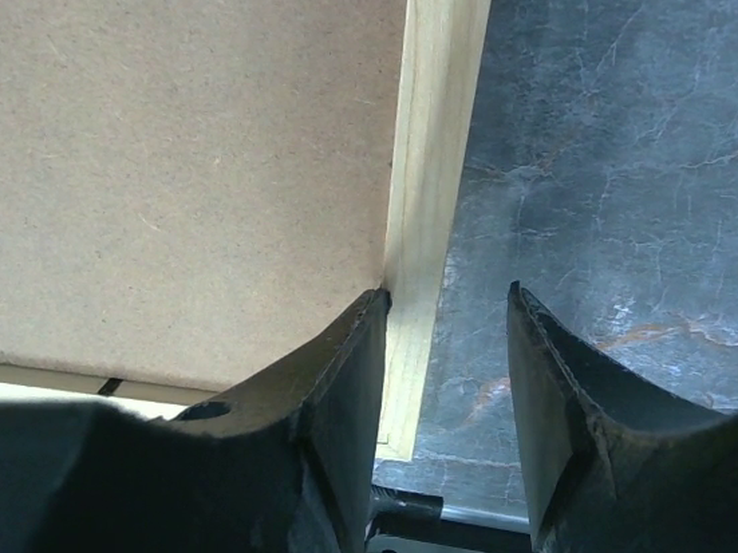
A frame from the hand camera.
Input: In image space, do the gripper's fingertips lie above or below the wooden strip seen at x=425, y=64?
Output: Below.
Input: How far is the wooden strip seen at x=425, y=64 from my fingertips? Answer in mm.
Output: Roughly 60 millimeters.
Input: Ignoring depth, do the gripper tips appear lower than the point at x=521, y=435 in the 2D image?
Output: No.
